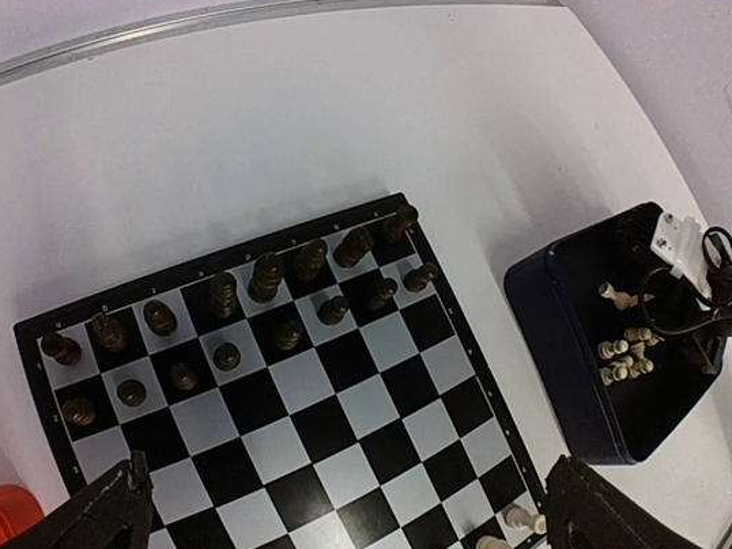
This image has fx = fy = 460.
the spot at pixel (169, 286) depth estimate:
0.263 m
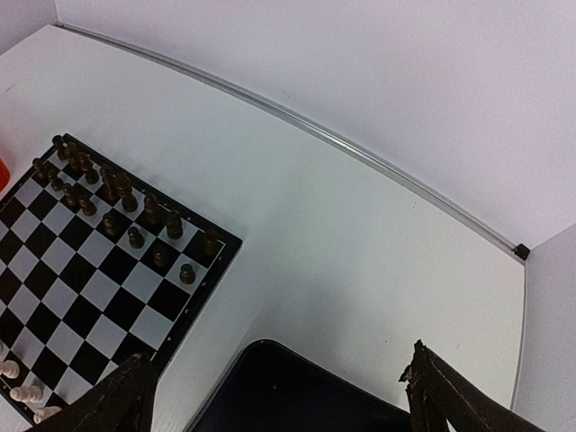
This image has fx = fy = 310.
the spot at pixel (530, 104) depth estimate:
0.294 m
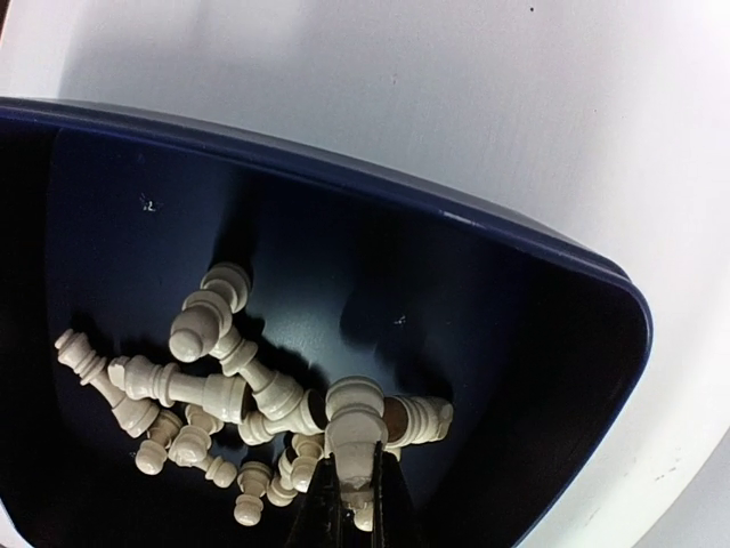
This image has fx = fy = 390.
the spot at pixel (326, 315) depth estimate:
0.129 m
